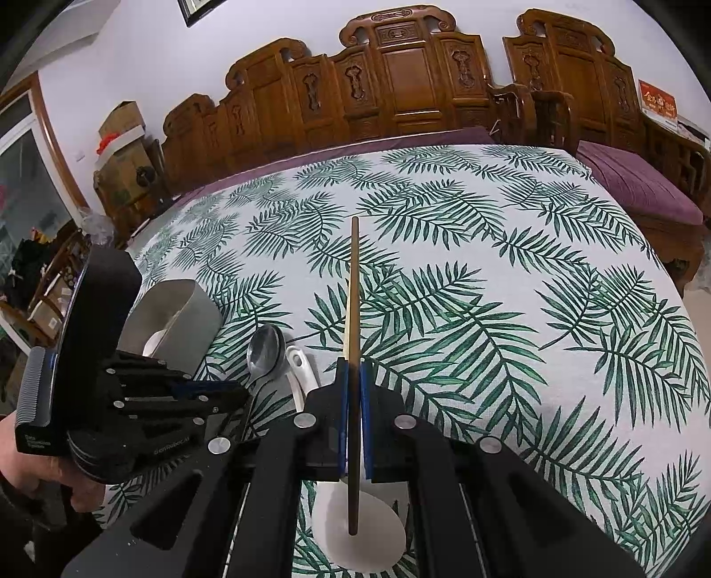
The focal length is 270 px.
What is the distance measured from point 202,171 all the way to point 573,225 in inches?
74.47

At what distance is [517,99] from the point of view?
44.2 cm

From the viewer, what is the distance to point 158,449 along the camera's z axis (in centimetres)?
9.3

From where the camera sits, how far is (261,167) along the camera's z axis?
125.0 cm

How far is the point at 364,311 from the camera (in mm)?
242

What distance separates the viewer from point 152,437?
0.326 ft

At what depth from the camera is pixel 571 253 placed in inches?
8.55

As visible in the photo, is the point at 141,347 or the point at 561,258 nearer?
the point at 561,258

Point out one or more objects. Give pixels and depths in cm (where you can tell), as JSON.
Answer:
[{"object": "long brown chopstick", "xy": [354, 289]}, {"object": "leaf-print cloth", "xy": [533, 267], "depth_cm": 22.1}]

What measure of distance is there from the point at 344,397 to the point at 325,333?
14.3 centimetres

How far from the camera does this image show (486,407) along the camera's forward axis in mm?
154

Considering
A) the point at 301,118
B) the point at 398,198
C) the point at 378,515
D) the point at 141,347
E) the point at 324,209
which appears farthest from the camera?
the point at 301,118

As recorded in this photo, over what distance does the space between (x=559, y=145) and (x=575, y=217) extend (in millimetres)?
517

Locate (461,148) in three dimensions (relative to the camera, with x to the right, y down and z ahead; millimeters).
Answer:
(225, -320, 481)

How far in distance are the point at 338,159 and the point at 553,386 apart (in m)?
0.626

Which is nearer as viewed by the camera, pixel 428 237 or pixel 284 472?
pixel 284 472

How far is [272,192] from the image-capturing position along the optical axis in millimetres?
547

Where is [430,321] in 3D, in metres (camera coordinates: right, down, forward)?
(0.062, 0.017, 0.215)
